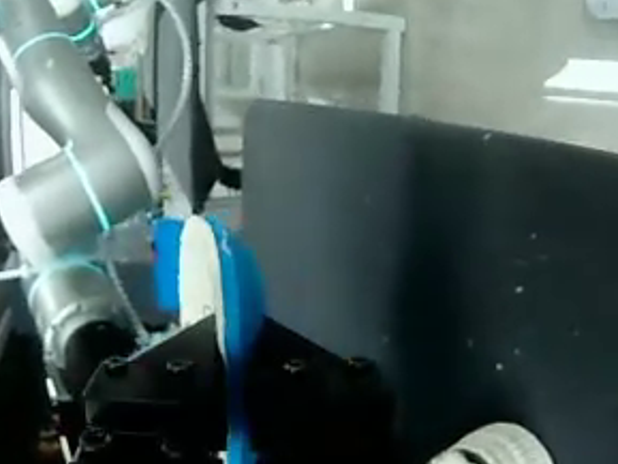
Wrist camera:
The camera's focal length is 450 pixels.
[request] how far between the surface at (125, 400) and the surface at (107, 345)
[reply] 34.2 cm.
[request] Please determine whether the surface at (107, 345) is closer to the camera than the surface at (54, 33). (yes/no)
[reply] Yes.
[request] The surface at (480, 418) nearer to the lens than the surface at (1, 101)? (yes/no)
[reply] Yes.
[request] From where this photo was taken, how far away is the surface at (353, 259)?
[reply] 41.0 cm.
